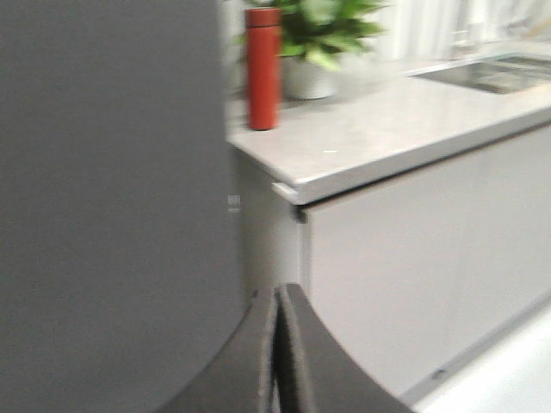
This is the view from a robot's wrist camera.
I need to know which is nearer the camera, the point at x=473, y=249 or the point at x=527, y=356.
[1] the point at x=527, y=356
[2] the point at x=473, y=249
[2]
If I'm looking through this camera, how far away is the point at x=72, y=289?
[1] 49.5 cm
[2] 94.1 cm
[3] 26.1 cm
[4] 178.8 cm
[1]
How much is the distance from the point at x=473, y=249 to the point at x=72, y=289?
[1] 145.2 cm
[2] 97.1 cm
[2]
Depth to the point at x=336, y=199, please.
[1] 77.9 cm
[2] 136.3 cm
[1]
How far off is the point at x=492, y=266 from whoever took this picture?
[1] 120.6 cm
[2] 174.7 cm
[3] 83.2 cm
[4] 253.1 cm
[1]
